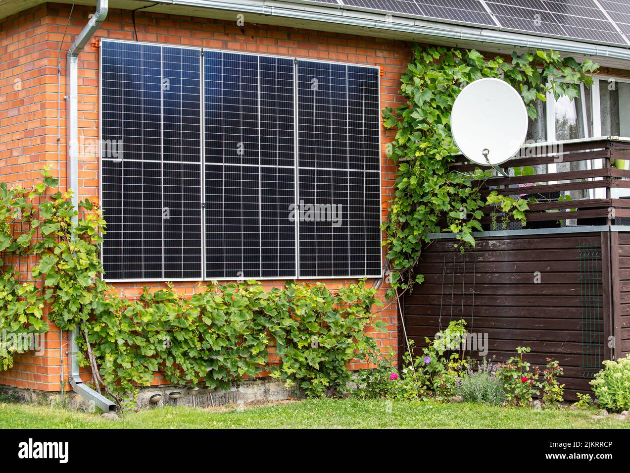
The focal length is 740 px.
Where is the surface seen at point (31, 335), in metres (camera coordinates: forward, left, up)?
(7.82, 2.99, -1.04)

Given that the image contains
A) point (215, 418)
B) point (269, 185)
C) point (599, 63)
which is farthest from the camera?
point (599, 63)

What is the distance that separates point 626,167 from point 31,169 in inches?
337

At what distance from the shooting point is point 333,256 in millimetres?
9328

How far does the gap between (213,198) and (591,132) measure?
21.9 feet

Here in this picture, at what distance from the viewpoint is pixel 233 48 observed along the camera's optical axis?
8868mm

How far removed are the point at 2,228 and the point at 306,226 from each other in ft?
11.4

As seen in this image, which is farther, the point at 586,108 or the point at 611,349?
the point at 586,108

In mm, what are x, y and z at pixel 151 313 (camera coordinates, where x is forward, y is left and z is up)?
(7958, 1752, -828)

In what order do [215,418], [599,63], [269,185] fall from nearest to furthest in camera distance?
[215,418] → [269,185] → [599,63]

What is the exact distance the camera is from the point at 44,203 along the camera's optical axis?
25.3 ft

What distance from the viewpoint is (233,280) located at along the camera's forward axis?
8688mm

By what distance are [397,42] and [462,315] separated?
3.74 m

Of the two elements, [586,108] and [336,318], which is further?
[586,108]

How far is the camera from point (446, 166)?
947cm

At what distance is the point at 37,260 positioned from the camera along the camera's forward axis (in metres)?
7.95

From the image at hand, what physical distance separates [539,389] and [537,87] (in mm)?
4724

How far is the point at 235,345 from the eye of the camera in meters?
8.47

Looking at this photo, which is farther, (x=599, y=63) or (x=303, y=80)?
(x=599, y=63)

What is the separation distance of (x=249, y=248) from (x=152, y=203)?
127cm

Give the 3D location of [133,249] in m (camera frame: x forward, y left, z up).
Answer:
(8.15, 1.99, -0.15)

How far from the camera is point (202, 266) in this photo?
27.8ft
